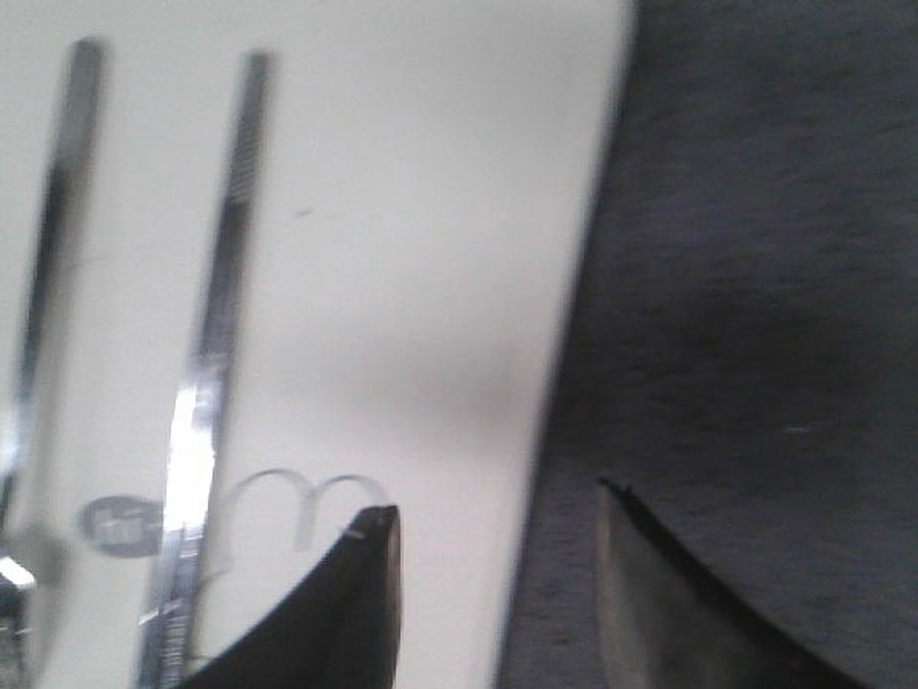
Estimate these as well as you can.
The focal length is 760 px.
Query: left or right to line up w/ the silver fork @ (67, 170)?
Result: left
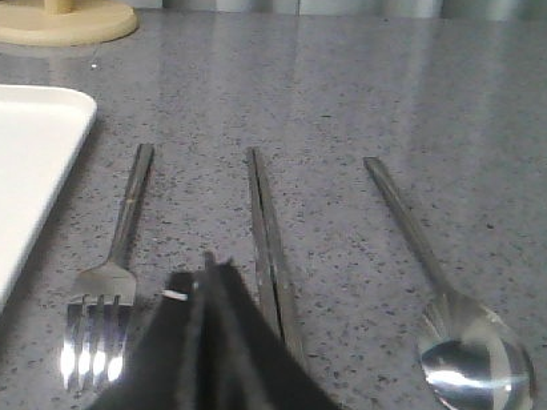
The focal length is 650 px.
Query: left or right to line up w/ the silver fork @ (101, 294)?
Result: left
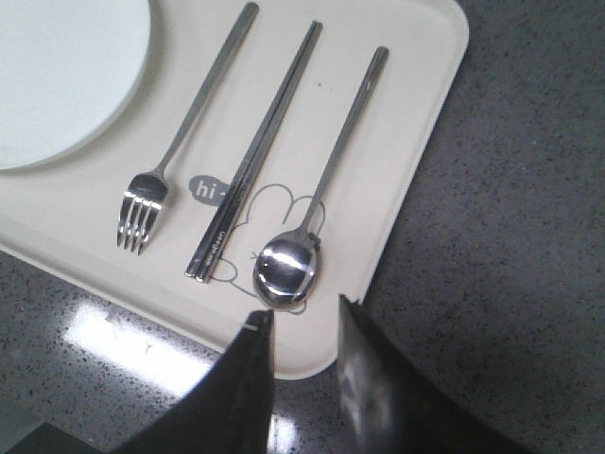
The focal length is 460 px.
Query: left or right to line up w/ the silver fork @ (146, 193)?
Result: left
